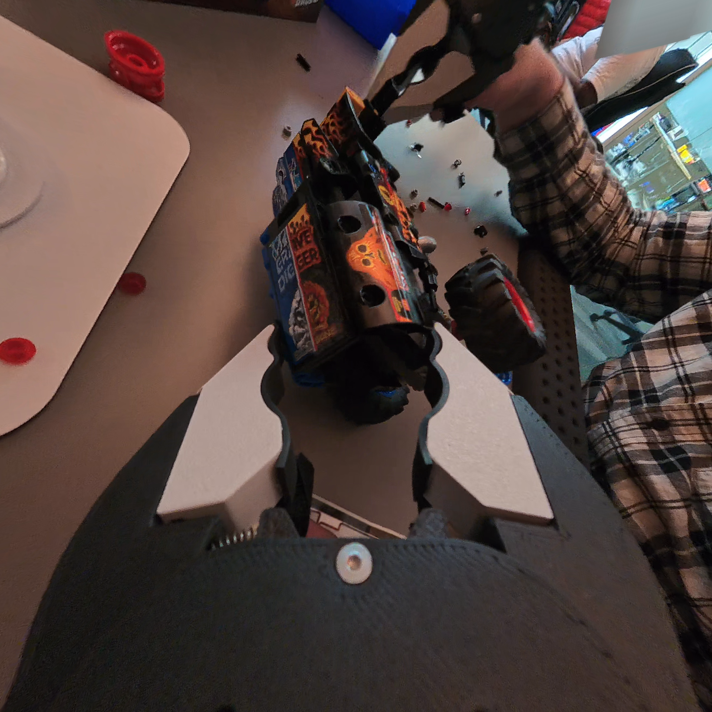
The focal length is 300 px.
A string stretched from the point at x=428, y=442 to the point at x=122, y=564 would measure 6 cm.
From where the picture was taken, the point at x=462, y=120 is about 51 cm away.
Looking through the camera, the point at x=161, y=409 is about 15 cm away.
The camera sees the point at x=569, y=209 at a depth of 39 cm.
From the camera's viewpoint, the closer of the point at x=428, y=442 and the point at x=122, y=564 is the point at x=122, y=564.
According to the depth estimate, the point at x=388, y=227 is 14 cm from the camera.
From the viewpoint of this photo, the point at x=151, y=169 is 19 cm away.
